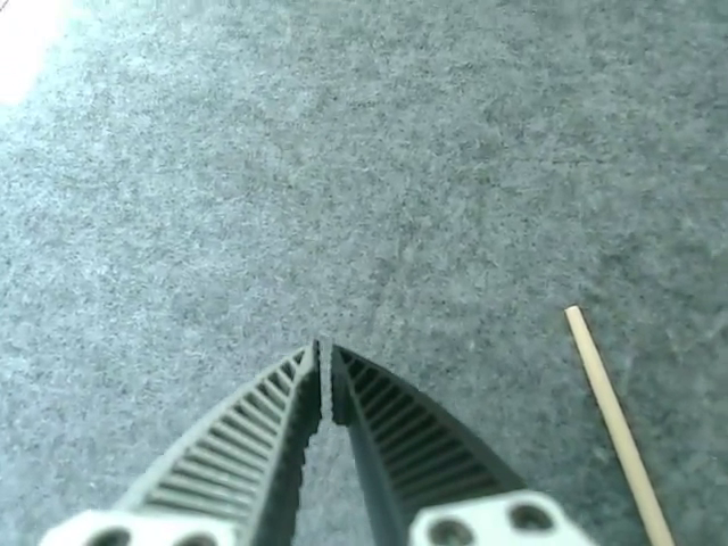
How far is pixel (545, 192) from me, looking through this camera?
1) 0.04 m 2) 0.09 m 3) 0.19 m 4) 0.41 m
3) 0.19 m

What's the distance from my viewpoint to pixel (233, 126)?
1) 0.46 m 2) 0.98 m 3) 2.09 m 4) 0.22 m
4) 0.22 m

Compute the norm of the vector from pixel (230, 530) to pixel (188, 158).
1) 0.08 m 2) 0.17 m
2) 0.17 m

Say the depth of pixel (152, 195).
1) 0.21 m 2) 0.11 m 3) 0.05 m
1) 0.21 m

